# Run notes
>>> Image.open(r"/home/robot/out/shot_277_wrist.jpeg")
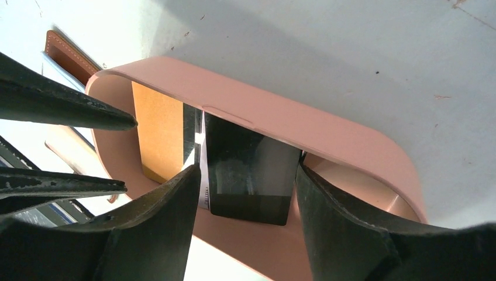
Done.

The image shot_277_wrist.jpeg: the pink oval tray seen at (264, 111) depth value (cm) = 11.7
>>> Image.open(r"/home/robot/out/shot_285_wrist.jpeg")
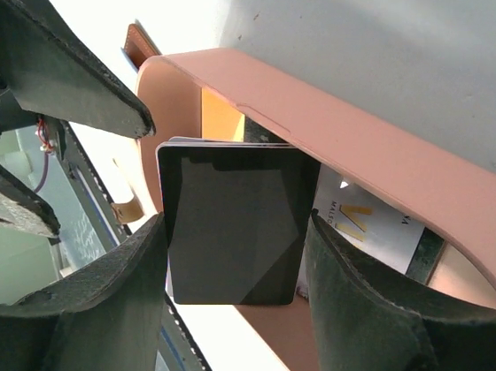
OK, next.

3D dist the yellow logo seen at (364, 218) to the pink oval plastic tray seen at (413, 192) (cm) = 4.9
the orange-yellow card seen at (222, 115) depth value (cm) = 17.8
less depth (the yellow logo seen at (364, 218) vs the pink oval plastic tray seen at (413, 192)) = pink oval plastic tray
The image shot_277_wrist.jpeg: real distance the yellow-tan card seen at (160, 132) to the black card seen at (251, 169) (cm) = 6.2
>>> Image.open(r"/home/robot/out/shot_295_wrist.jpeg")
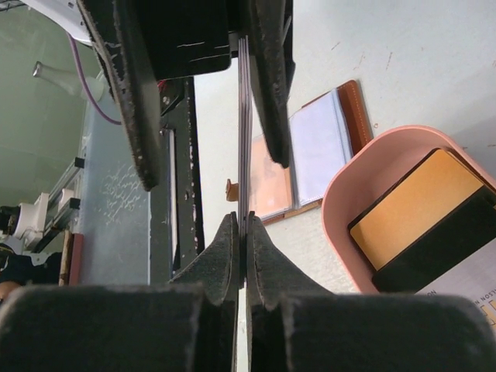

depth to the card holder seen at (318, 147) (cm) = 30.4
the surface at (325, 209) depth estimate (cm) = 24.6
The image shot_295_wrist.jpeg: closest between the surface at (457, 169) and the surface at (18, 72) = surface at (457, 169)
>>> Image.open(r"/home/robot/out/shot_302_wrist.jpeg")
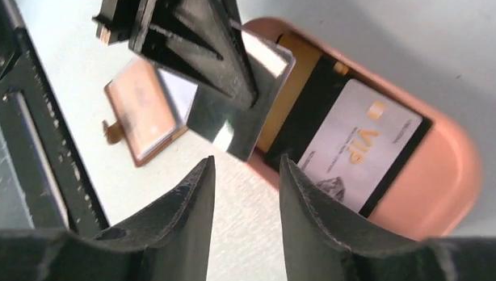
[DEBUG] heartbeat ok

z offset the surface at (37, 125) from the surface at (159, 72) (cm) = 13.3
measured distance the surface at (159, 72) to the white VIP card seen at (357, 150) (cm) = 20.4
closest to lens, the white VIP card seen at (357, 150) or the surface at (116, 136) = white VIP card seen at (357, 150)
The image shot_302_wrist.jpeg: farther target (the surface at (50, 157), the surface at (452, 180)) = surface at (50, 157)
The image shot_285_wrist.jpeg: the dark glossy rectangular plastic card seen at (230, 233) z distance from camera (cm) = 14.4
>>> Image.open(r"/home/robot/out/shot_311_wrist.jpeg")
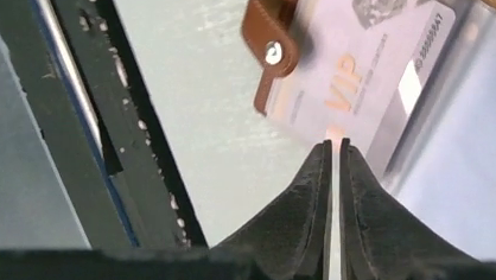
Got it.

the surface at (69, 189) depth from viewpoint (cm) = 41.5
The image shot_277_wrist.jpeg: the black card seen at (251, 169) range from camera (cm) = 15.1
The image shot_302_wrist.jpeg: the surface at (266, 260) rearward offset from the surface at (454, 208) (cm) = 8.3
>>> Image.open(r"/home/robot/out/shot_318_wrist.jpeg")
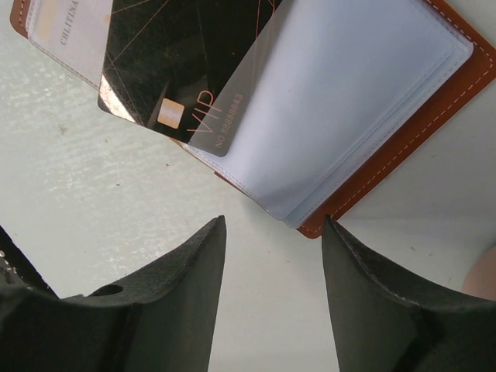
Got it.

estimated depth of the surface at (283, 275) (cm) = 18.0
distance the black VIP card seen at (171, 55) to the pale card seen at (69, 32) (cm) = 4.2
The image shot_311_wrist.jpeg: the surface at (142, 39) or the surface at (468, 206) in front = surface at (468, 206)
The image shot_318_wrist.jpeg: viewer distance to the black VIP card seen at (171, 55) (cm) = 12.4
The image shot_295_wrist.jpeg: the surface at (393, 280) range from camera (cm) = 22.0
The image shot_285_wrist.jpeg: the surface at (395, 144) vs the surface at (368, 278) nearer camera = surface at (368, 278)
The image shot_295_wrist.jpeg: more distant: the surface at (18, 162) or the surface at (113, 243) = surface at (18, 162)
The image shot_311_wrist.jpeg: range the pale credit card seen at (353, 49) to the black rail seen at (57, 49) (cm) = 23.2
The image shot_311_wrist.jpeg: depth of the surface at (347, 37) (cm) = 19.7
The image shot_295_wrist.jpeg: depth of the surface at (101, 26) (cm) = 10.4
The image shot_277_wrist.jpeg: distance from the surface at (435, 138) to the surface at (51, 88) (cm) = 16.4
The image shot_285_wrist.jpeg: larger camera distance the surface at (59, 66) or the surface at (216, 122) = surface at (216, 122)
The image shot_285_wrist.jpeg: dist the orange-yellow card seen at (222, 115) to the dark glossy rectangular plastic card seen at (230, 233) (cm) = 6.1
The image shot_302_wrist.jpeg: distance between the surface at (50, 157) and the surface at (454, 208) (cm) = 45.6
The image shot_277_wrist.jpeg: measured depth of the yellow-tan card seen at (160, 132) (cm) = 15.8
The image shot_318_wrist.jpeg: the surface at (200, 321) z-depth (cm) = 9.6
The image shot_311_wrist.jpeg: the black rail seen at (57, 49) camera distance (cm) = 35.8
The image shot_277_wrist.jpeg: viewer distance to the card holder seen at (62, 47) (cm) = 19.4
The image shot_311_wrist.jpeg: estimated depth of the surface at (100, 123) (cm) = 35.9
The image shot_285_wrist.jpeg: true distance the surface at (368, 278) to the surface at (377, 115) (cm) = 7.0
